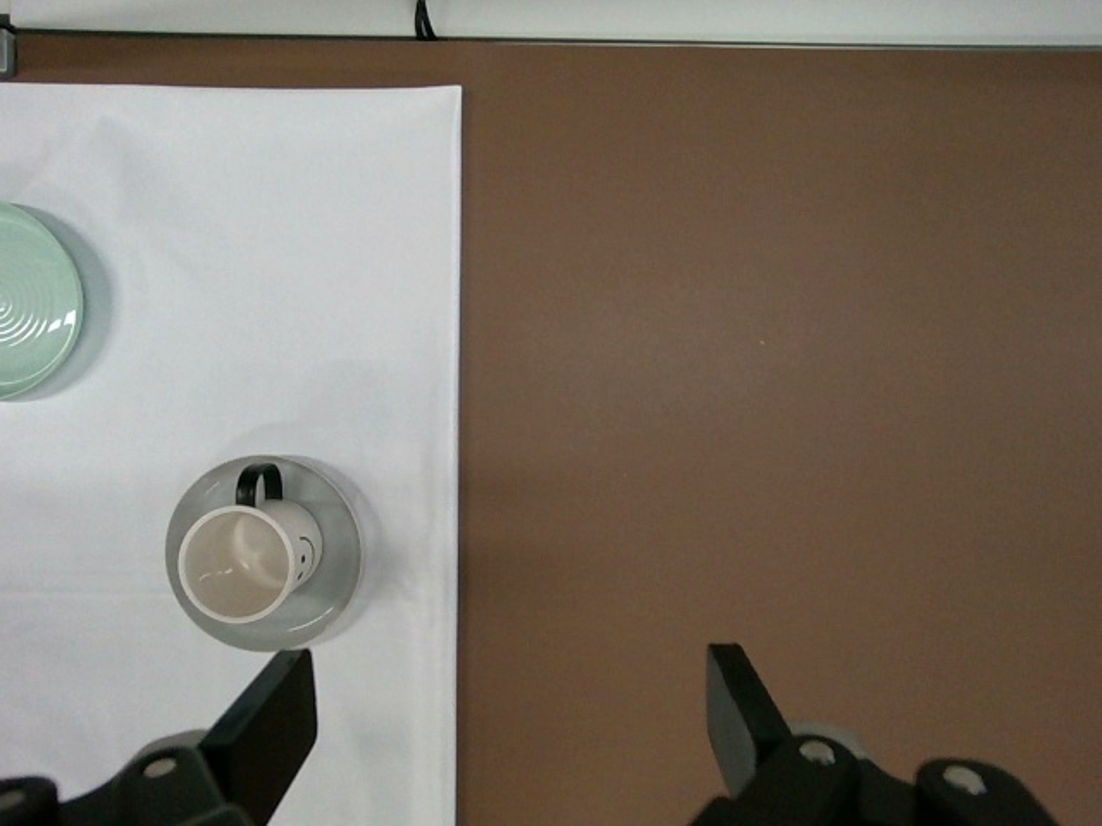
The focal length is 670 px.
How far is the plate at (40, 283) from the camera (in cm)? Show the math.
Actual size: about 14.5 cm
Edge pixels: (41, 224), (41, 381)
Apparent size = 381 - 224 = 157 px
Distance = focal length * actual size / apparent size = 670 * 14.5 / 157 = 61.9 cm
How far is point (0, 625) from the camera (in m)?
0.633
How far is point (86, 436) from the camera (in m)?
0.629
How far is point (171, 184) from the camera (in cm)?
62.4
